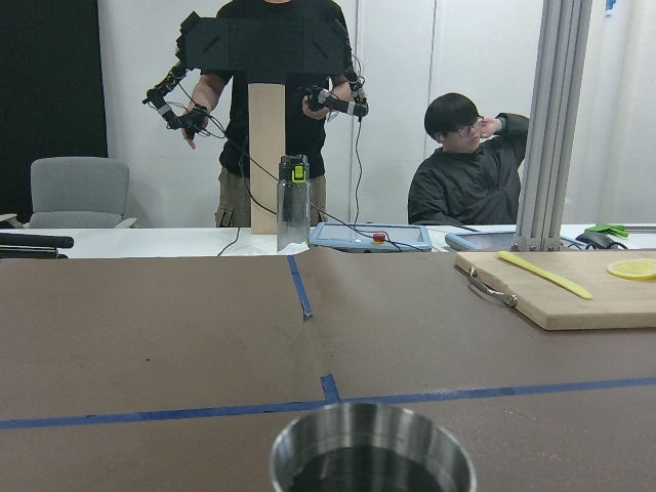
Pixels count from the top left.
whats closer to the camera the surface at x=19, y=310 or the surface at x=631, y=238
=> The surface at x=19, y=310.
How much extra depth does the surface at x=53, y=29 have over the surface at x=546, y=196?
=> ~142.5 centimeters.
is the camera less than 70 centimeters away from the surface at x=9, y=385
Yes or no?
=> Yes.
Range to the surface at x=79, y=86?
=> ~223.8 centimeters.
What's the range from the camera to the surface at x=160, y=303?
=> ~52.3 centimeters.
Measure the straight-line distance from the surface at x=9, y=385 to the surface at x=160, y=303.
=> ~18.2 centimeters.
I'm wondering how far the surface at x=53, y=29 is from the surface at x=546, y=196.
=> ~232.7 centimeters.
